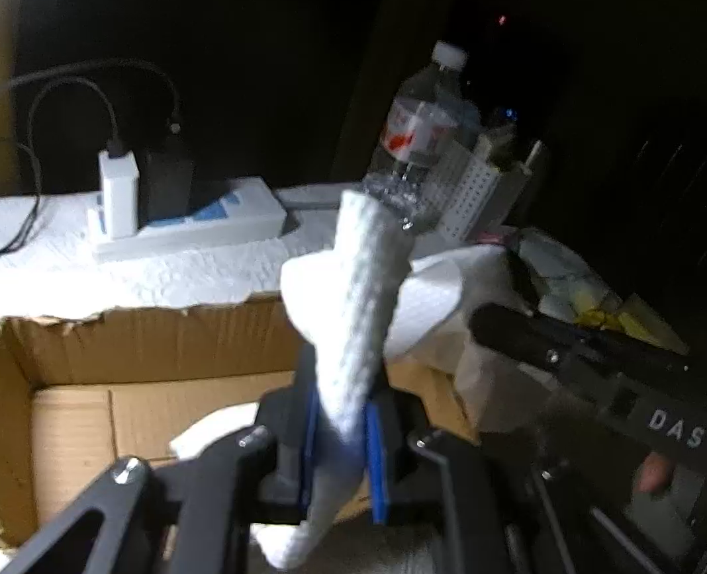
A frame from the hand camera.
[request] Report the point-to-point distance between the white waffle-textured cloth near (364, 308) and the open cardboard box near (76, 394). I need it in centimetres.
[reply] 22.0
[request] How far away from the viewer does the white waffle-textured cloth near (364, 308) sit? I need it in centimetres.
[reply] 10.1
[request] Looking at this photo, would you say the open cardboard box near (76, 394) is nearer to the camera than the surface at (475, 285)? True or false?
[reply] false
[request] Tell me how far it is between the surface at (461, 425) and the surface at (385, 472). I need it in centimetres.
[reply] 17.8
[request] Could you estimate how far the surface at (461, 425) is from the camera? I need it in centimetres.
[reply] 23.6
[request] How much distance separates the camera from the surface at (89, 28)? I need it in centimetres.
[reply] 31.9
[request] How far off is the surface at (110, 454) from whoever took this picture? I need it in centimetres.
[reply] 19.9
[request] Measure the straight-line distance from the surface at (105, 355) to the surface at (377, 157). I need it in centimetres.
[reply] 32.1
